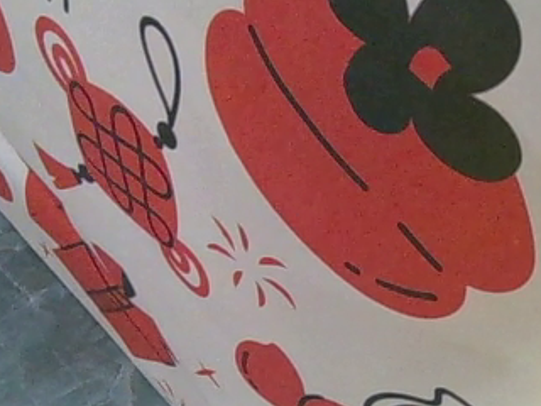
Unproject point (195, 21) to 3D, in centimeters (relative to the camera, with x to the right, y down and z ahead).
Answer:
(-1.3, -3.1, 11.8)

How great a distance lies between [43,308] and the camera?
250 mm

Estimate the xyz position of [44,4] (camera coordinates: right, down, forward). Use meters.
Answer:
(-0.047, -0.042, 0.150)

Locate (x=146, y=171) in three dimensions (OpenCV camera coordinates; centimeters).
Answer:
(-2.8, -0.7, 15.7)

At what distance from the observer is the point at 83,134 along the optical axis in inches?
6.67

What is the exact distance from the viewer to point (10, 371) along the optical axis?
238 mm

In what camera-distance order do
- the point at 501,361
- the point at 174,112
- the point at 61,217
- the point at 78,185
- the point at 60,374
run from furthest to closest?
the point at 60,374
the point at 61,217
the point at 78,185
the point at 174,112
the point at 501,361

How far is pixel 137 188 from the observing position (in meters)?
0.164

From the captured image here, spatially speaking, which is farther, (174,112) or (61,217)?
(61,217)

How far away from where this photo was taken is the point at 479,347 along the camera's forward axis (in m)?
0.111

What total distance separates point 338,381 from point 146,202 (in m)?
0.062

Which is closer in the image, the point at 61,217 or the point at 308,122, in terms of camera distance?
the point at 308,122

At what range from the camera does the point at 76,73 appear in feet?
0.512

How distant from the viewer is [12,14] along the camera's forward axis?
0.163 m

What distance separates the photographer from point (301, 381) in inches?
6.33

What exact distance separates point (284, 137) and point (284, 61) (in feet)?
0.048

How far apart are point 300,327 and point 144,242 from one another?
53 mm

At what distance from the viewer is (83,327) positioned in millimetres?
252

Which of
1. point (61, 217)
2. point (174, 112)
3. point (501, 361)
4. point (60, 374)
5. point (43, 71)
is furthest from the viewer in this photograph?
point (60, 374)

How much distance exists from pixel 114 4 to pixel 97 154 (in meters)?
0.048

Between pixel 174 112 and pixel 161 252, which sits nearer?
pixel 174 112

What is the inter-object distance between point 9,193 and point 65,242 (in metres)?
0.029
